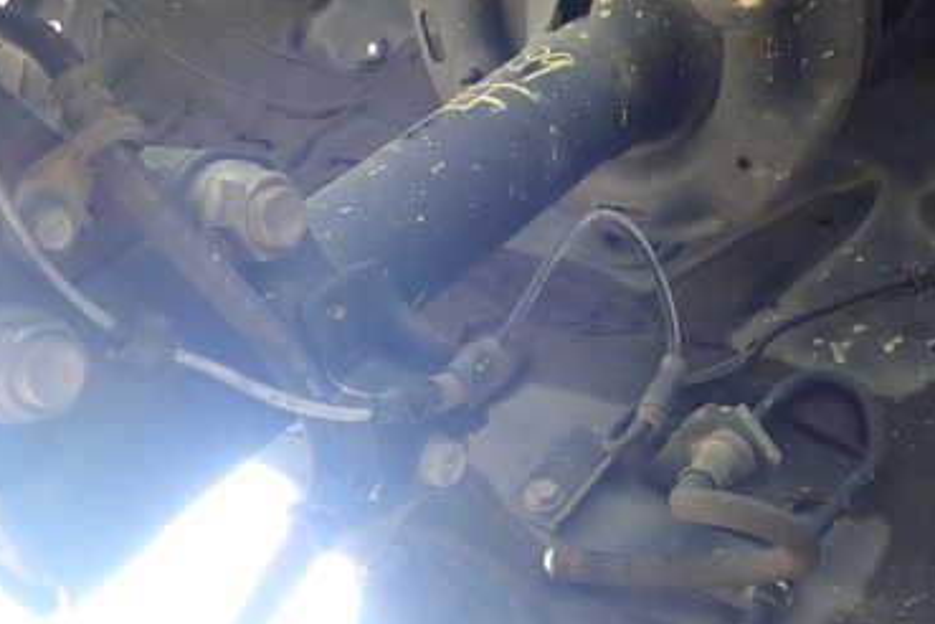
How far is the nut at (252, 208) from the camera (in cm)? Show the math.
Edges: (191, 169), (303, 239)
Real span ≈ 3.7 cm
Span in the image = sqrt((303 - 191)^2 + (239 - 169)^2) = 132 px
Focal length ≈ 1320 px
Depth = focal length * real span / span in the image = 1320 * 3.7 / 132 = 37.0 cm
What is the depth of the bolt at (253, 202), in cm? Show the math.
Edges: (192, 169), (303, 238)
Real span ≈ 3.6 cm
Span in the image = sqrt((303 - 192)^2 + (238 - 169)^2) = 131 px
Depth = focal length * real span / span in the image = 1320 * 3.6 / 131 = 36.3 cm
